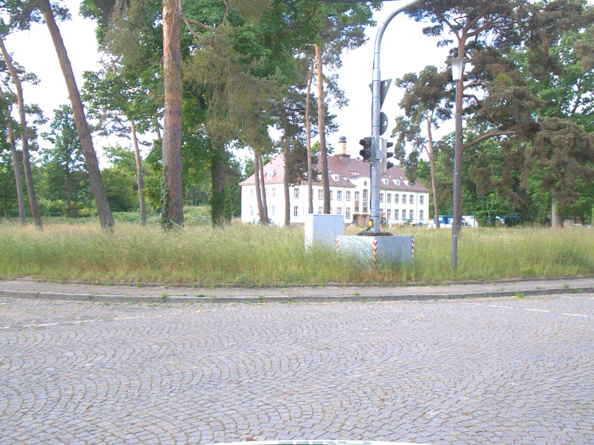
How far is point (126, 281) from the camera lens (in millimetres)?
13636

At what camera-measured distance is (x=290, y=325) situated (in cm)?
907

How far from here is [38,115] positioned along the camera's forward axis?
48.9 m

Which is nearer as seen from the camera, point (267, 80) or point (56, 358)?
point (56, 358)

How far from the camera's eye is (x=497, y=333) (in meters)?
8.37

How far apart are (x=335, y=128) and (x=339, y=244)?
5231cm

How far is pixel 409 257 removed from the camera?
15.0m

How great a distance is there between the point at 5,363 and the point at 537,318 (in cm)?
786

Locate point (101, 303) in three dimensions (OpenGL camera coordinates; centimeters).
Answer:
(-388, -153, -1191)

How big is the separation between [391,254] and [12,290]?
8.64 m

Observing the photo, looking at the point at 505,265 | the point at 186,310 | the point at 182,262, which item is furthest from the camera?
the point at 505,265

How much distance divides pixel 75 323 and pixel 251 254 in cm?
581

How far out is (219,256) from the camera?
1419 cm

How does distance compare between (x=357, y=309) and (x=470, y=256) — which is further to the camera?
(x=470, y=256)

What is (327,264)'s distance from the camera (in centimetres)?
1467

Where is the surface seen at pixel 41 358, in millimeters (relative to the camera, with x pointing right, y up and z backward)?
(-2871, -1462, -6736)

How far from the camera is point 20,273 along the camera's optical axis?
1409cm

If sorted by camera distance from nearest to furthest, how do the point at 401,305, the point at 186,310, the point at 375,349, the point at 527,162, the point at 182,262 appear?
the point at 375,349 < the point at 186,310 < the point at 401,305 < the point at 182,262 < the point at 527,162

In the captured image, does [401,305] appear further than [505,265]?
No

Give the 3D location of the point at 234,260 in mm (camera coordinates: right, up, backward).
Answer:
(-1487, -880, -14348)

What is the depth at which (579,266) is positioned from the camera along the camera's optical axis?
55.9 feet

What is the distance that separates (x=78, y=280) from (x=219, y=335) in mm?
6777

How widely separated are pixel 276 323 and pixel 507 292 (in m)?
6.74
